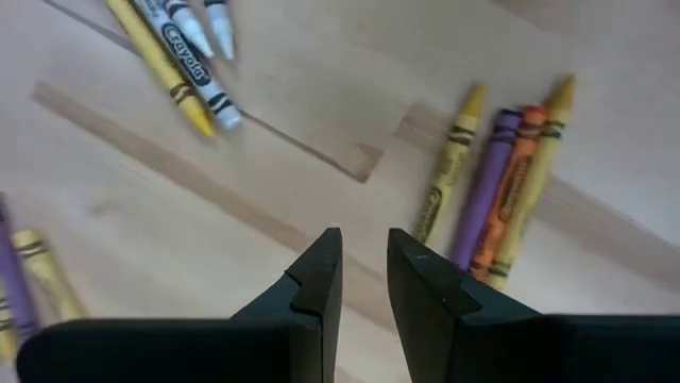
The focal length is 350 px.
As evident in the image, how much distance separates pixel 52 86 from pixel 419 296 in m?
0.185

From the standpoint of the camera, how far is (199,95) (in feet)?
0.488

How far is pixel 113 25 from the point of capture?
15.0cm

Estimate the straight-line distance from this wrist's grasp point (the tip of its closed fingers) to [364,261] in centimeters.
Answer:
5.2

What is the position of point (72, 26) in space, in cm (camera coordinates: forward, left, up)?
(15.2, 11.8, 7.2)

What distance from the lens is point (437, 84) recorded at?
5.54 inches

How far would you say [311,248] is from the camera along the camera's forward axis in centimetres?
9.0

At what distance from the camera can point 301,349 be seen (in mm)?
38

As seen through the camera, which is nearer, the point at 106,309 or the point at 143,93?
the point at 143,93

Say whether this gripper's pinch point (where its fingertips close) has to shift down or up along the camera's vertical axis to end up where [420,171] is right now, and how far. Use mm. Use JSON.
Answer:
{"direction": "up", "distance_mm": 26}

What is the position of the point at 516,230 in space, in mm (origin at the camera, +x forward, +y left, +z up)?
(142, -74, -17)

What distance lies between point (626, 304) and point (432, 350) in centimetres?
13.4

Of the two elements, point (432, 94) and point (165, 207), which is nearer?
point (432, 94)

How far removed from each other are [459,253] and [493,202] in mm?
26

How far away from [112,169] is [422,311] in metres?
0.158

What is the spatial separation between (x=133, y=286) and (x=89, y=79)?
10.2 centimetres

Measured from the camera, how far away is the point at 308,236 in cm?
16.0

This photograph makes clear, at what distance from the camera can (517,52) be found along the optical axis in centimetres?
13.5

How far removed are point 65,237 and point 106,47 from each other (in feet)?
0.318

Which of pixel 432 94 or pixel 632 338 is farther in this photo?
pixel 432 94

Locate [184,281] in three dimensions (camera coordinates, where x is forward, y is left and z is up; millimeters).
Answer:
(171, 77, -46)

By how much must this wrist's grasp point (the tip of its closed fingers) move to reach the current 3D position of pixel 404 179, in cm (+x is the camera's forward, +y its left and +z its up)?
(4.1, -1.8, 2.3)

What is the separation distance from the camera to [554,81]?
0.445 feet

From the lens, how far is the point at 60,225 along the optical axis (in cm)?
17.3

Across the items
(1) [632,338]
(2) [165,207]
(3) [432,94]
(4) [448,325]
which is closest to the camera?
(1) [632,338]

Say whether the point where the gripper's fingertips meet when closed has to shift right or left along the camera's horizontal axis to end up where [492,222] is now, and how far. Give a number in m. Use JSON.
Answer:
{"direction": "right", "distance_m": 0.053}

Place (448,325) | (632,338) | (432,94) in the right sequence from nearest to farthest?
(632,338) < (448,325) < (432,94)
